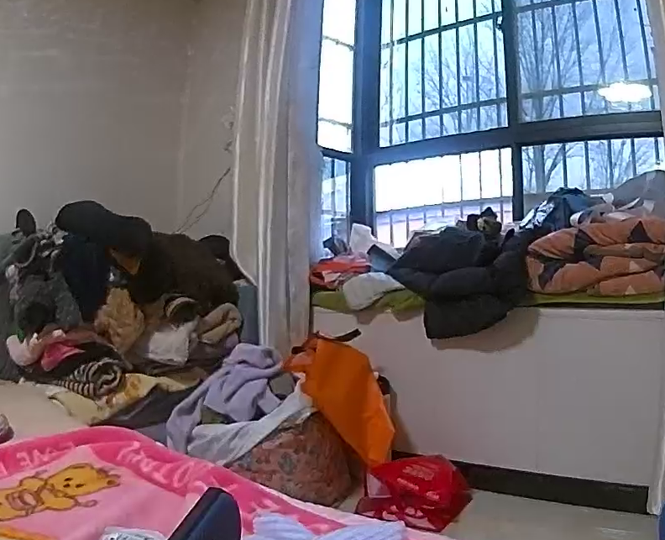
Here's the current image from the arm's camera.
If I'm looking through this camera, how far away is the spot at pixel [432, 411]? Round it. 1.7 meters
What distance is the spot at pixel [510, 529] from the camera at? Round it. 1.3 meters
Farther one, the spot at pixel [492, 217] or the spot at pixel [630, 320]? the spot at pixel [492, 217]
